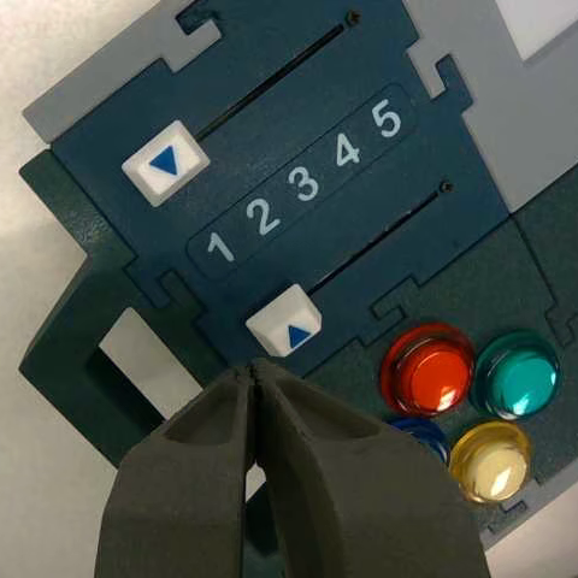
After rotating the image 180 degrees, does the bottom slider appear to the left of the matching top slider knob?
yes
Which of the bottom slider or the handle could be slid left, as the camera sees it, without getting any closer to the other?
the handle
